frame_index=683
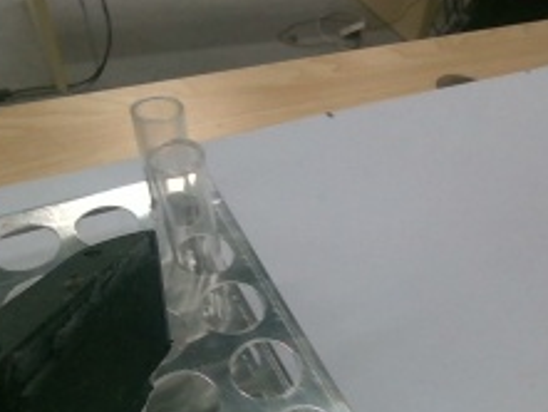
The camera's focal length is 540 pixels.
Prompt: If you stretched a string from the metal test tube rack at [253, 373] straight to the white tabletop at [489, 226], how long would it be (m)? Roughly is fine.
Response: 0.20 m

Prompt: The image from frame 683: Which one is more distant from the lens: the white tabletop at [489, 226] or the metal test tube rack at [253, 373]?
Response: the white tabletop

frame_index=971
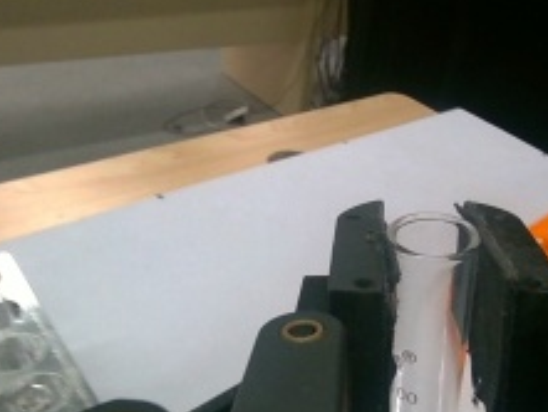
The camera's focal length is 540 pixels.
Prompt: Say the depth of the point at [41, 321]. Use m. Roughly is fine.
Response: 0.23 m

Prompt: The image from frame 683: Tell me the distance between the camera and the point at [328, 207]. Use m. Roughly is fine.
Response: 0.30 m

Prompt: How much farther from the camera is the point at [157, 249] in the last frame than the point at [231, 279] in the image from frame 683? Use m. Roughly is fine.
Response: 0.22 m

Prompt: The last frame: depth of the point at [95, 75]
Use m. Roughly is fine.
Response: 2.31 m

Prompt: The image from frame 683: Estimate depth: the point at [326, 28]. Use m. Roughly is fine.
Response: 1.96 m

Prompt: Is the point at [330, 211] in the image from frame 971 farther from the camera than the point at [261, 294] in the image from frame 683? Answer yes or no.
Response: yes

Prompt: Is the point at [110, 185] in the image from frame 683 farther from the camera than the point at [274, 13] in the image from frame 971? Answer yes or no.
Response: no

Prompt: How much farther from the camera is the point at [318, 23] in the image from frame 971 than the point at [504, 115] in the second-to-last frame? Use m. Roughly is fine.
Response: 1.47 m

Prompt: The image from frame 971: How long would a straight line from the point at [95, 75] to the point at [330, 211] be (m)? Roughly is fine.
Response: 2.07 m

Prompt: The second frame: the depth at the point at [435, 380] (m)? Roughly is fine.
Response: 0.09 m

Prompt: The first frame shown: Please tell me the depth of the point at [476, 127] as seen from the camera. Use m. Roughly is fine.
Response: 0.37 m

